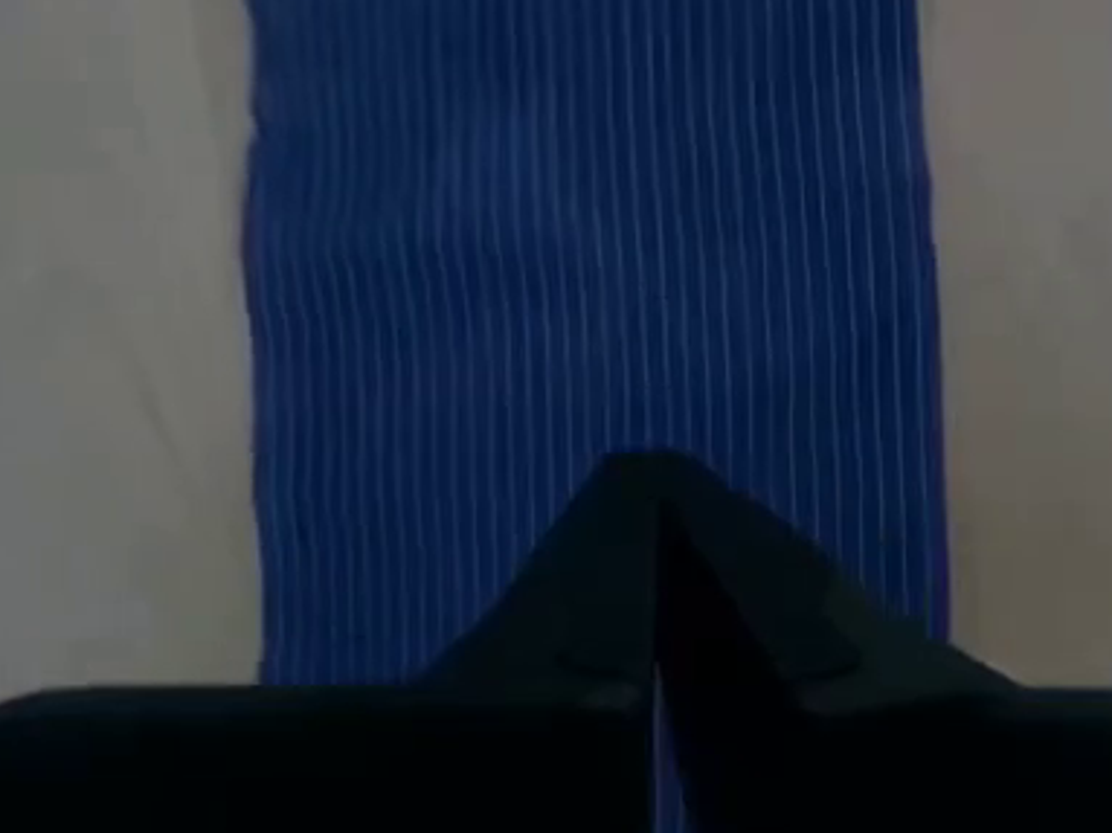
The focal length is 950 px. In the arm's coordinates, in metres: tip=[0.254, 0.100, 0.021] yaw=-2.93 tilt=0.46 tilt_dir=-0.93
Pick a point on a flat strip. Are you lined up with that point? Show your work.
Flat strip: at (582, 149)
Spot straight below the gripper: (674, 470)
Offset right in the image ≈ -0.012 m
Offset up in the image ≈ 0.047 m
Image right, in the arm's axes = (cos(yaw), sin(yaw)) = (cos(-2.93), sin(-2.93)) = (-0.978, -0.210)
Image up, in the arm's axes = (-sin(yaw), cos(yaw)) = (0.210, -0.978)
Move = offset right · image right + offset up · image up = -0.012 · (-0.978, -0.210) + 0.047 · (0.210, -0.978) = (0.022, -0.043) m
New position = tip + move = (0.254, 0.100) + (0.022, -0.043) = (0.276, 0.057) m
Distance to move = √(0.022² + (-0.043)²) = 0.048 m
Lined up (within 0.02 m)? 0.048 ≥ 0.02, so no
